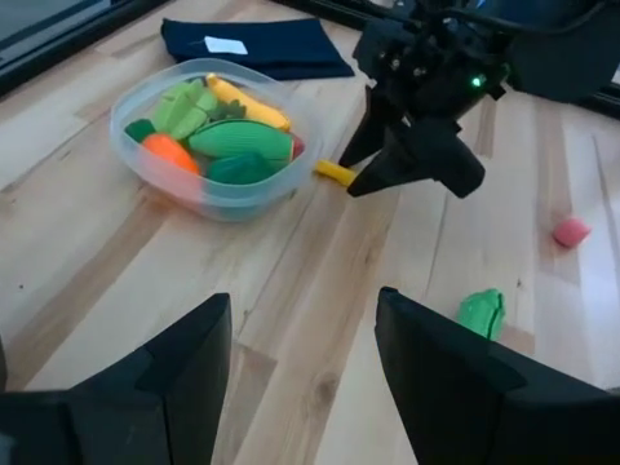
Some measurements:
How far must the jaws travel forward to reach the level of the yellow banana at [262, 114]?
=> 320 mm
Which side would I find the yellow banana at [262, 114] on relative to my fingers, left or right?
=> left
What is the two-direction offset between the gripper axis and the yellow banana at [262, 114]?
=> left: 11 mm; up: 29 mm
